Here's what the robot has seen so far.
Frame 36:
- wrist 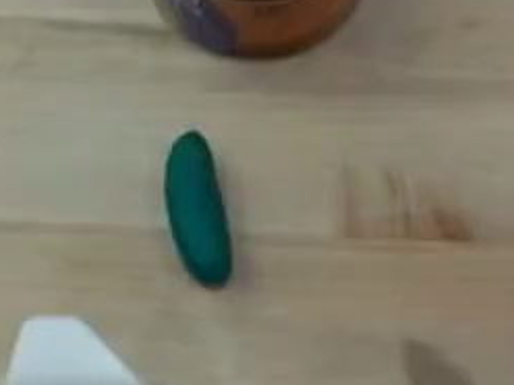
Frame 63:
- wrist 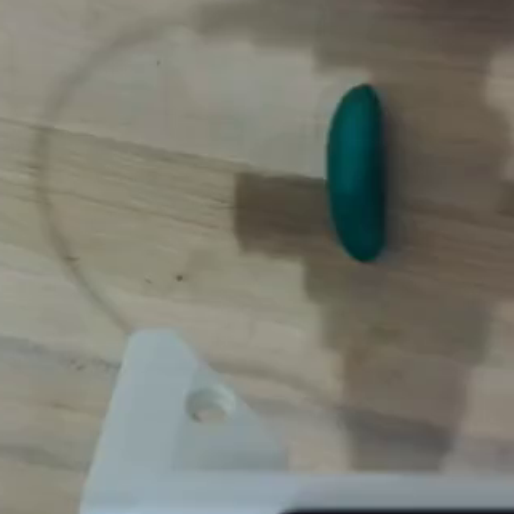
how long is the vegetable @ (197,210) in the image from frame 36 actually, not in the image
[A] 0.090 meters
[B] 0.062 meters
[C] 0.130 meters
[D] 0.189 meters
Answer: A
